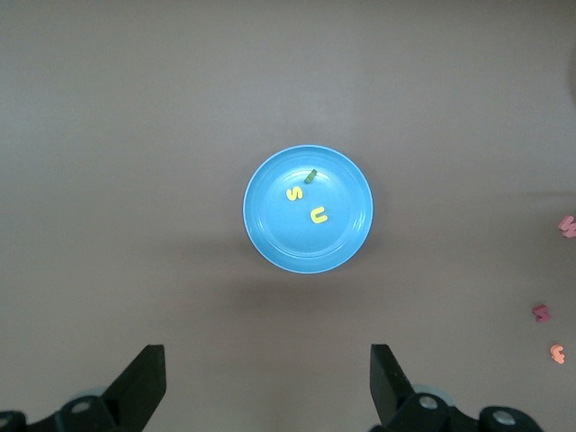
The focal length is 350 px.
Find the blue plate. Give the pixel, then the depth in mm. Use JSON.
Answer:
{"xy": [271, 234], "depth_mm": 553}

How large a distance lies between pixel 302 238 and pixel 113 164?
321 millimetres

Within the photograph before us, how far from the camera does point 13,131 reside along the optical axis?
542 mm

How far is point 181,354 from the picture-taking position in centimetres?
59.2

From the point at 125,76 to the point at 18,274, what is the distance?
1.224ft

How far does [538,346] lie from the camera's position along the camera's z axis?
588 mm

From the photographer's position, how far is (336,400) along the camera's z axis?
60.3 centimetres

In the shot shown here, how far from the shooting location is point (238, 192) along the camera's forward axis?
21.81 inches

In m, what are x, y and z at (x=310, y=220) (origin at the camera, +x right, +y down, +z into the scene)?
(0.030, 0.001, 0.551)

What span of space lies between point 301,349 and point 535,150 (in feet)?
1.62

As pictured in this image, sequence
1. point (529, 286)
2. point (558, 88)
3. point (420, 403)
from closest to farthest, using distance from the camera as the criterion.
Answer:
point (420, 403) < point (558, 88) < point (529, 286)

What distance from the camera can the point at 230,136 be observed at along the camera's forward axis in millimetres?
542

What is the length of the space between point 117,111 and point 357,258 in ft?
1.46

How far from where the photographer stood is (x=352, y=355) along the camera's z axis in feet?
1.94

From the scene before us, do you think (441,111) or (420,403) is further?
(441,111)

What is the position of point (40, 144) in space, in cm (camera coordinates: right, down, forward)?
(-39.5, -11.9, 54.5)

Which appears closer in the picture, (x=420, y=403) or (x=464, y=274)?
(x=420, y=403)

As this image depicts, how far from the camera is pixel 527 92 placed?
1.738 ft
